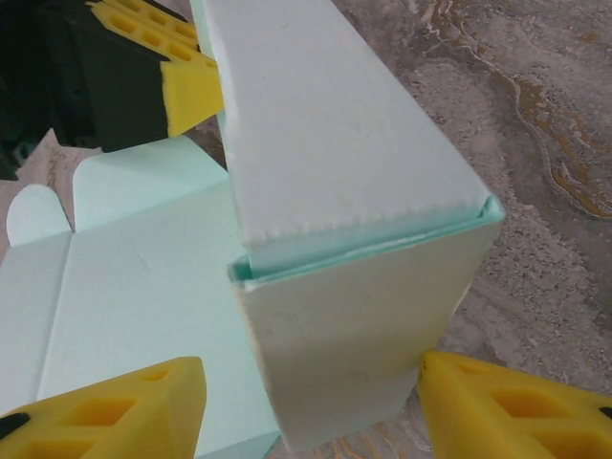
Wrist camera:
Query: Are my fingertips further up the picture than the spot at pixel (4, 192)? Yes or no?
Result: no
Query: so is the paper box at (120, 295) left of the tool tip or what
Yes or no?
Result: yes
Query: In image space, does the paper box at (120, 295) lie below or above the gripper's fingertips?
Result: above
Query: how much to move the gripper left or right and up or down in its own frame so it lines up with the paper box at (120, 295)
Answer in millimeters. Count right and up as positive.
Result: -92, -35
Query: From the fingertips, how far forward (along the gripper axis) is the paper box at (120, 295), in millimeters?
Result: 81
